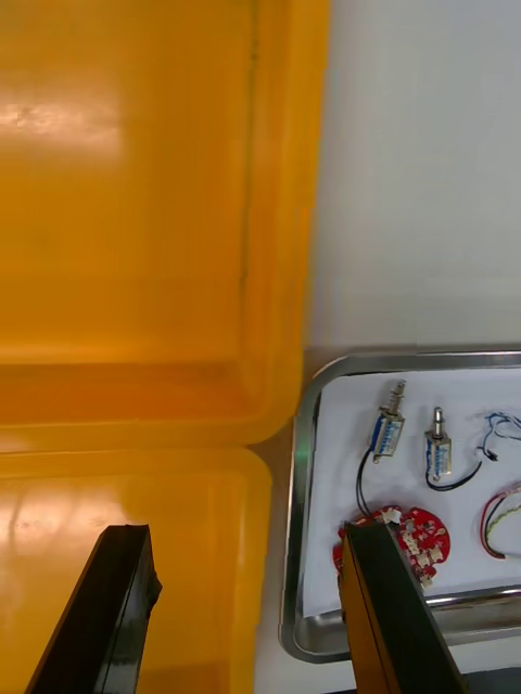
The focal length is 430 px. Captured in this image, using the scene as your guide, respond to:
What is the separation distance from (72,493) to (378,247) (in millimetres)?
255

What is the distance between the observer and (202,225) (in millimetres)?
245

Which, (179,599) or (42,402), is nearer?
(42,402)

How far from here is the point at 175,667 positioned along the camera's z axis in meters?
0.342

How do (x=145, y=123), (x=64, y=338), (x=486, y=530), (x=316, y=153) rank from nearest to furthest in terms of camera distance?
1. (x=316, y=153)
2. (x=145, y=123)
3. (x=64, y=338)
4. (x=486, y=530)

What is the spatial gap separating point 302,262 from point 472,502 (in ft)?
0.888

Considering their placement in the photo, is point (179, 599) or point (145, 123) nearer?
point (145, 123)

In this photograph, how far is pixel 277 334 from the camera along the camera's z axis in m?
0.201

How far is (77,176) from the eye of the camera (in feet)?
0.744

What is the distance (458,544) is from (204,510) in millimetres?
218

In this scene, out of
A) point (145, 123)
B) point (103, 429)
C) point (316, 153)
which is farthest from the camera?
point (145, 123)

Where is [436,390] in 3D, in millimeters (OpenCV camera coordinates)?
(133, 39, 302)

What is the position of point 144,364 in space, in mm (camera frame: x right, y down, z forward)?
(-65, 18, 264)

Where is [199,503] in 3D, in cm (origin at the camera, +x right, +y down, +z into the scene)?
(-3.6, 11.8, 30.0)

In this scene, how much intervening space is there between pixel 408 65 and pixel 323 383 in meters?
0.188

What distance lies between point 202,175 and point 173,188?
1.8 cm

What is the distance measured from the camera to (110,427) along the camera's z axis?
204mm

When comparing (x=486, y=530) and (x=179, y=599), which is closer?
(x=179, y=599)

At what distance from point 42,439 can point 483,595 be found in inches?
15.31

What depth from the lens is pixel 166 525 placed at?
0.989 feet

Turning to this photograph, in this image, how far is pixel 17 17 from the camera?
202 millimetres

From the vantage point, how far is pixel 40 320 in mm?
246

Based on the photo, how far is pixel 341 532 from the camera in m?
0.320
